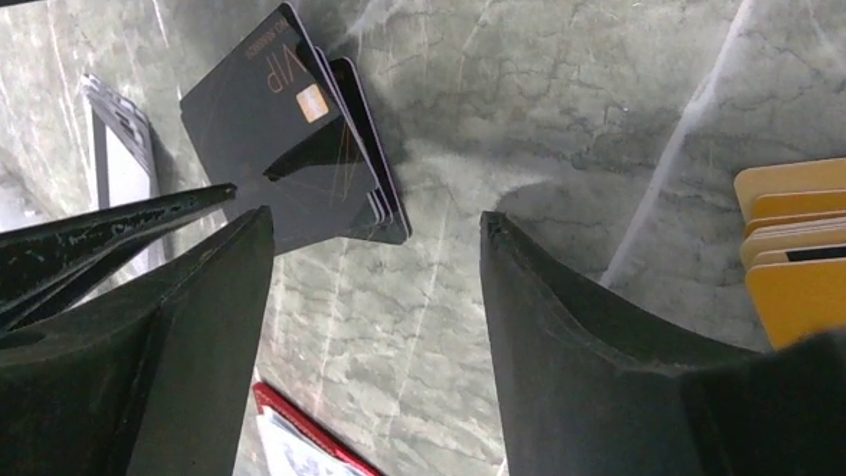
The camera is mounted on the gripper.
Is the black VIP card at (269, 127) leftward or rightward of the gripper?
Left

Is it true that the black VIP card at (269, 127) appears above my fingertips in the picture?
Yes

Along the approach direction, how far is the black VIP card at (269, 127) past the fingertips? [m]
0.042 m

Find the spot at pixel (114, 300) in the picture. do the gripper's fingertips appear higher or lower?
Higher

